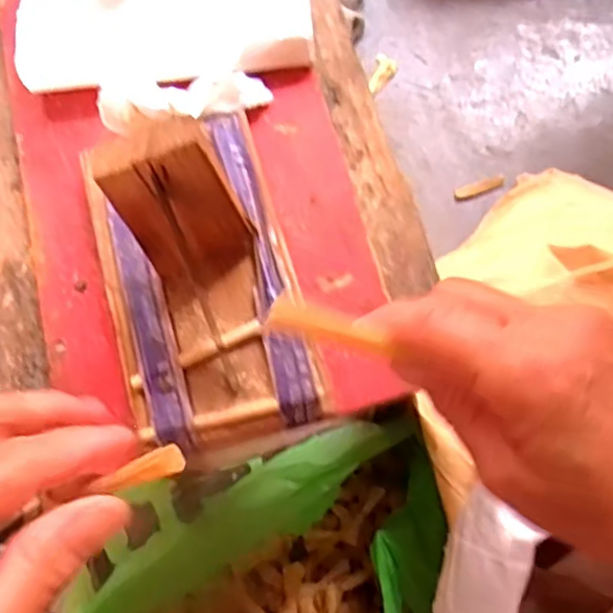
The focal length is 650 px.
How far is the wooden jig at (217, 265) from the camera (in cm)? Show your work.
Edge pixels: (160, 121), (238, 442)
True span ≈ 14.1 cm
Span in the image = √((238 − 160)² + (442 − 121)²) = 330 px
Depth = focal length × true span ÷ span in the image = 650 × 14.1 ÷ 330 = 27.8 cm
